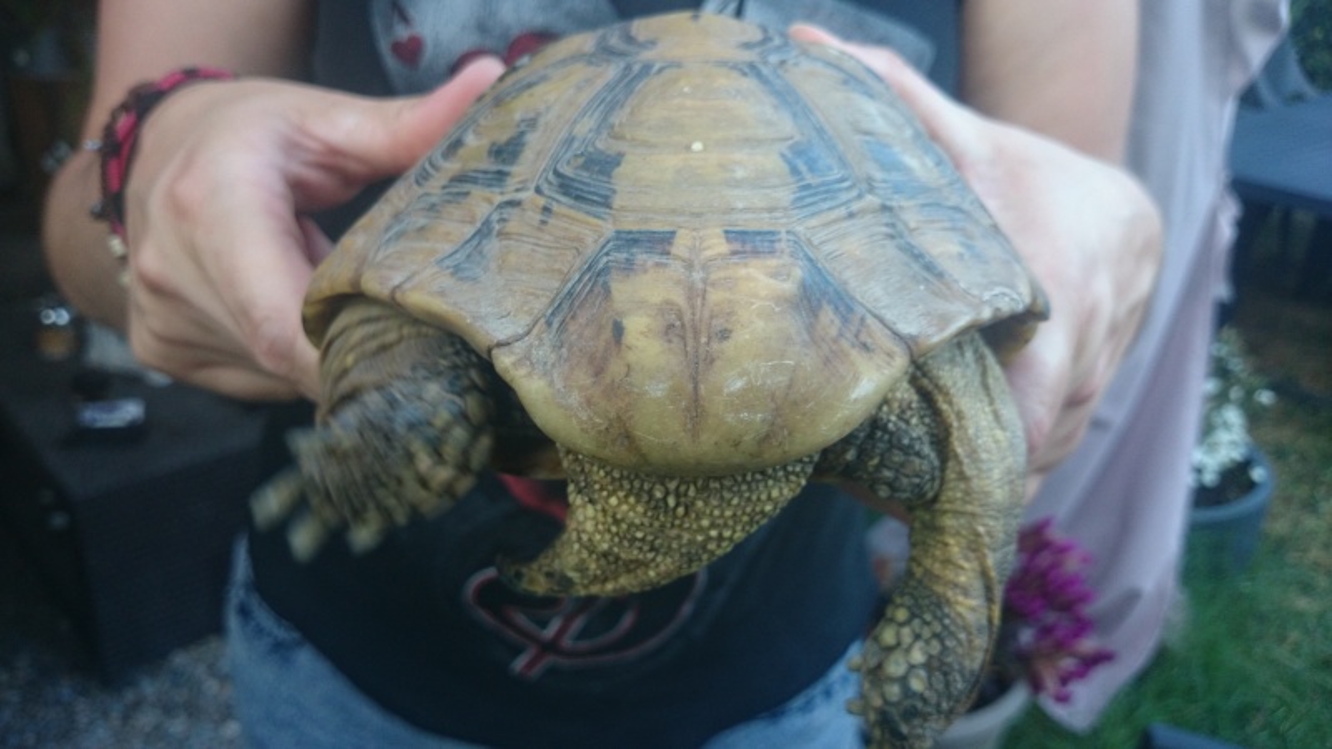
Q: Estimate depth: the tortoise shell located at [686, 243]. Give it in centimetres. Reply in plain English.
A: In camera coordinates, the tortoise shell located at [686, 243] has a depth of 28.6 cm.
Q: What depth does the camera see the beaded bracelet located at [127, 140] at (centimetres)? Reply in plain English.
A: From the lens, the beaded bracelet located at [127, 140] is about 38.2 cm away.
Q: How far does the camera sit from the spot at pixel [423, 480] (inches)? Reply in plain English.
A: From where the picture was taken, the spot at pixel [423, 480] is about 12.1 in away.
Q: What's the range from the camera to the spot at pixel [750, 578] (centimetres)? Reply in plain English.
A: In camera coordinates, the spot at pixel [750, 578] has a depth of 39.3 cm.
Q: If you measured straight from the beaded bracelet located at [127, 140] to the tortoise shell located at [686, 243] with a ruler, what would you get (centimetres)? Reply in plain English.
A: The segment joining the beaded bracelet located at [127, 140] and the tortoise shell located at [686, 243] has a length of 17.6 cm.
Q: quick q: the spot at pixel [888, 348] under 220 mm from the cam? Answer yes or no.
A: no
